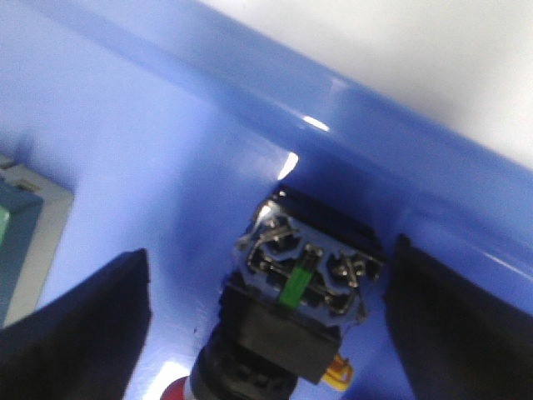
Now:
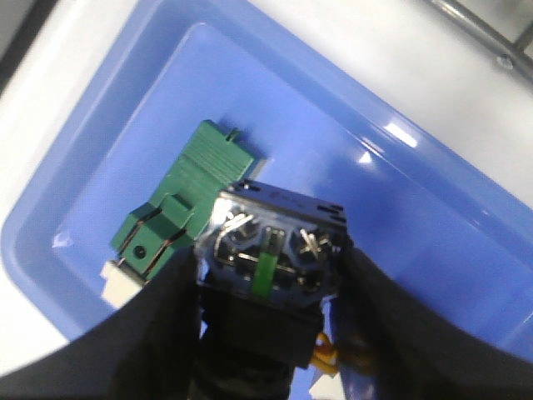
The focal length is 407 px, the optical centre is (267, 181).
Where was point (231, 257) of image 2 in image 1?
moved
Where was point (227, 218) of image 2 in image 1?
moved
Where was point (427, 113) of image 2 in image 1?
[356, 40]
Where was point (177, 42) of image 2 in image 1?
out of view
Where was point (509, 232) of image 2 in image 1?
out of view
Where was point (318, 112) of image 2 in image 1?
[143, 80]
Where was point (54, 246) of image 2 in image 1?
out of view
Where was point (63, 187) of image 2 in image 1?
out of view
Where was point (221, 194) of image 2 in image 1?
moved
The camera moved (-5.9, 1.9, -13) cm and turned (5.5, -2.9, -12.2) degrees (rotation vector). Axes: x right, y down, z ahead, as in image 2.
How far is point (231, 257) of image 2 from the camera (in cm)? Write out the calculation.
Same point in image 1: it moved, so can't triangulate
Depth ≈ 10.8 cm
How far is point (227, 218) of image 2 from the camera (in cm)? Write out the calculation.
Same point in image 1: it moved, so can't triangulate
Depth ≈ 10.9 cm
